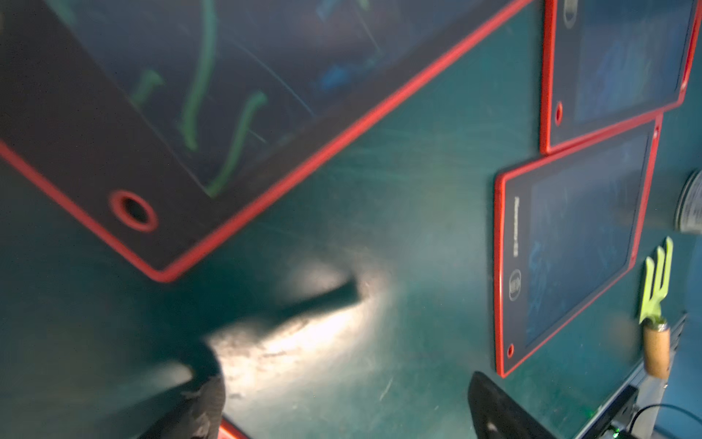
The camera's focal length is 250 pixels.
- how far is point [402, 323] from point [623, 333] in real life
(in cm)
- ~36.6 cm
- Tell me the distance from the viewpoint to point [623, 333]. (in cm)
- I'd say 30.5 cm.
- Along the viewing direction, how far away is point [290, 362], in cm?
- Around 10.6 cm.
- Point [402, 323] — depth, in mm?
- Around 132 mm.
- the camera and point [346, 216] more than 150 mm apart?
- no
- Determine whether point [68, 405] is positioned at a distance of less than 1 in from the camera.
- no
